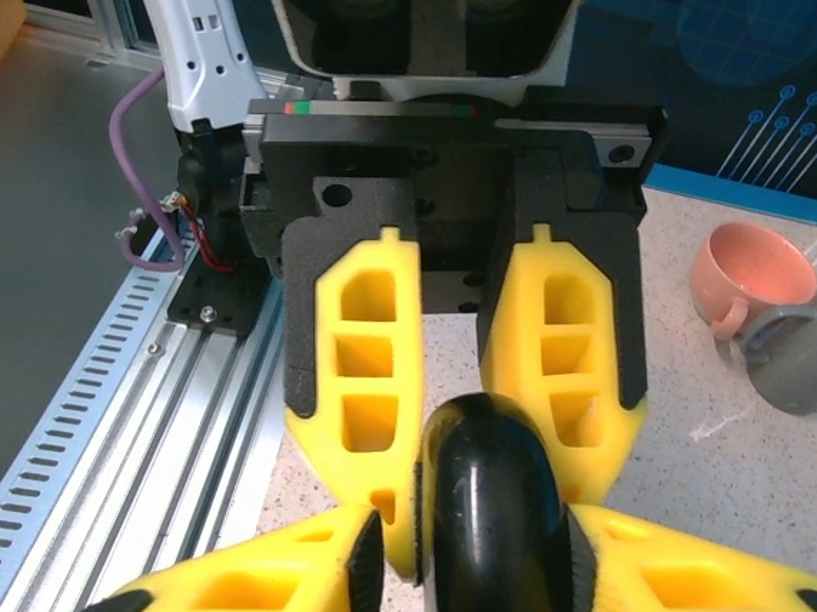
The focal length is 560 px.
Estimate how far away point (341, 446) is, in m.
0.10
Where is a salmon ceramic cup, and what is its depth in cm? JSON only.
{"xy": [749, 269], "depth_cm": 60.9}
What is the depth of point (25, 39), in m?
0.67
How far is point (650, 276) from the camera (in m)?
0.63
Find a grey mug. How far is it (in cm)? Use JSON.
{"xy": [809, 351], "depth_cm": 49.4}
